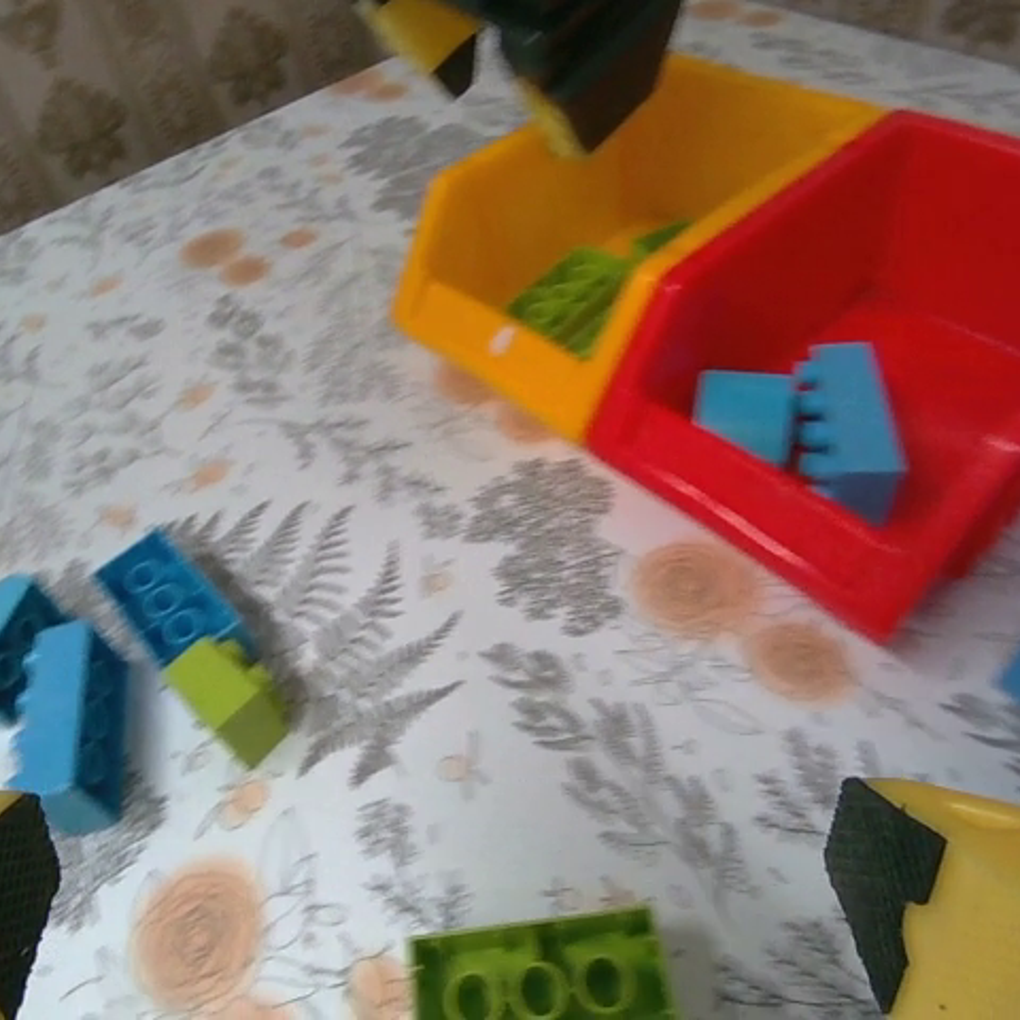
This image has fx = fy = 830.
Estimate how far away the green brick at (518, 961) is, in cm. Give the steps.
True span ~ 6.3 cm
Edges: (411, 961), (664, 961)
Apparent span = 664 - 411 = 253 px
Depth = focal length * true span / apparent span = 830 * 6.3 / 253 = 20.7 cm
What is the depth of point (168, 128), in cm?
64.8
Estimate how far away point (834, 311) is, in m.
0.351
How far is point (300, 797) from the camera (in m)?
0.267
